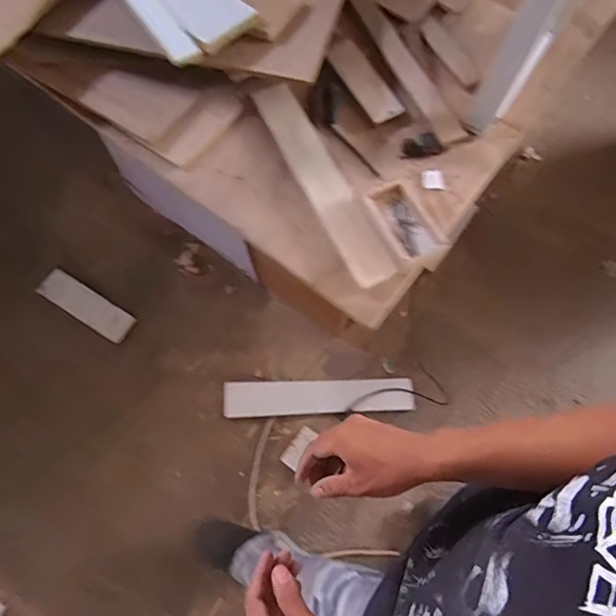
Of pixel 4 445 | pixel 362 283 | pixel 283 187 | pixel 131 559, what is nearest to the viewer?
pixel 362 283

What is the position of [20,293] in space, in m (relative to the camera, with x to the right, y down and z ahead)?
(-0.883, -0.046, 1.417)

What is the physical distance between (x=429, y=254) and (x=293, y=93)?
381mm

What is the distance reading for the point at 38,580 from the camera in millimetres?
1161

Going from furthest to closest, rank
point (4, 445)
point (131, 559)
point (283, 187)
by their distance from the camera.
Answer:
1. point (4, 445)
2. point (131, 559)
3. point (283, 187)

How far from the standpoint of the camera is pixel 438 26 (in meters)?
0.887

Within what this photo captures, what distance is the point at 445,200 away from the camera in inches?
31.22

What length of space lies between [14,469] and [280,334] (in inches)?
33.60

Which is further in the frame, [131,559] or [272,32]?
[131,559]

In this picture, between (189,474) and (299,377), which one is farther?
(299,377)

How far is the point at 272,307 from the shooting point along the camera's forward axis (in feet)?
4.929

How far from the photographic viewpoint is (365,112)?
2.777 feet

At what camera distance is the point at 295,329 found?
58.37 inches

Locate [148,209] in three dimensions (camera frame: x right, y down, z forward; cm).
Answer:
(-53.2, -33.0, 154.2)

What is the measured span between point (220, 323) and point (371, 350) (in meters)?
0.486

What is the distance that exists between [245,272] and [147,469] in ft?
2.130

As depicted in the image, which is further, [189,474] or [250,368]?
[250,368]

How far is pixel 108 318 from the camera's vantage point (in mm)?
1433

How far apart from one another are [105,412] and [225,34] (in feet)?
3.534

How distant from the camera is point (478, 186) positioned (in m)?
0.791

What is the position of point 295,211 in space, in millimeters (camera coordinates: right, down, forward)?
(-22, -163, 777)

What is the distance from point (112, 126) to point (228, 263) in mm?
734

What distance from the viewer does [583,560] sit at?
0.313 m
